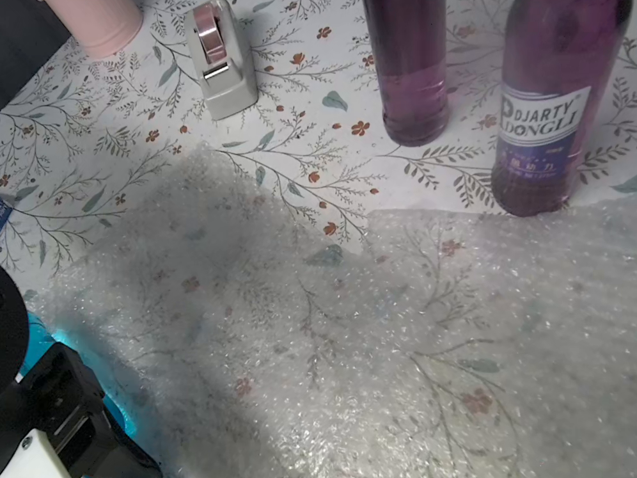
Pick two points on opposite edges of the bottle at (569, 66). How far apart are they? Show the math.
Real size ≈ 5.3 cm
Edge pixels: (504, 44), (608, 79)
Apparent size = sqrt((608 - 504)^2 + (79 - 44)^2) = 110 px
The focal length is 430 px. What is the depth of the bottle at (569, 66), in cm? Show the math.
Distance from the camera = focal length * real size / apparent size = 430 * 5.3 / 110 = 20.7 cm
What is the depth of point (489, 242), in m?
0.31
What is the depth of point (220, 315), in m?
0.35
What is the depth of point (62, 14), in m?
0.51
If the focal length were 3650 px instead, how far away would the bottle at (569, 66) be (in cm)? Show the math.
Distance from the camera = focal length * real size / apparent size = 3650 * 5.3 / 110 = 175.9 cm
